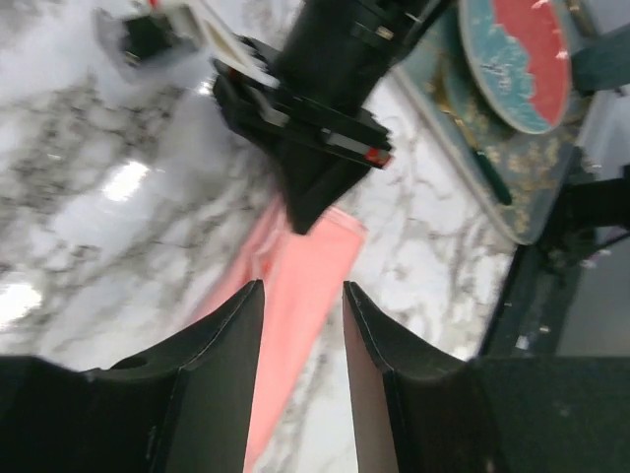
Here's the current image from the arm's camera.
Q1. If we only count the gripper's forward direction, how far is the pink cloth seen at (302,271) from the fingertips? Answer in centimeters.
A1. Approx. 8 centimeters

